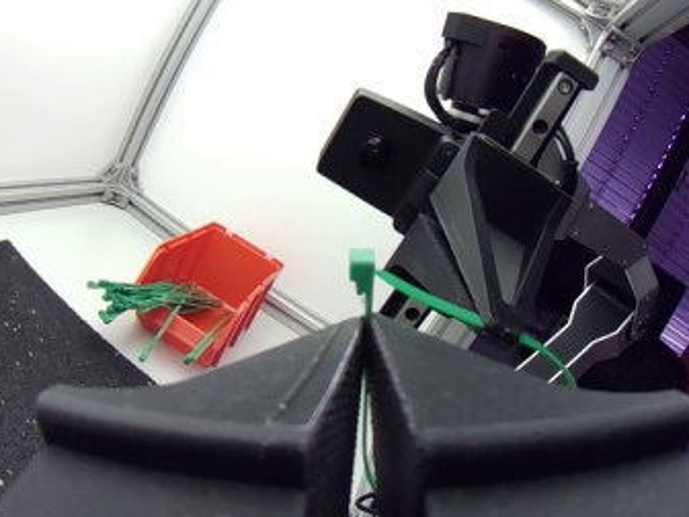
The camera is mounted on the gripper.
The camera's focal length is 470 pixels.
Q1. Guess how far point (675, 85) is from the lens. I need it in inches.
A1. Depth: 79.2 inches.

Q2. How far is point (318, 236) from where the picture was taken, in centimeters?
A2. Maybe 85.1 centimeters.

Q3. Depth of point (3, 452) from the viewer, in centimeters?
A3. 30.7 centimeters.

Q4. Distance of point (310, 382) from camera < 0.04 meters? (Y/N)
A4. N

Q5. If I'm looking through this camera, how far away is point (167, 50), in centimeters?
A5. It's roughly 81.2 centimeters from the lens.

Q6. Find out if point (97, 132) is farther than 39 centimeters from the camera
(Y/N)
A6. Y

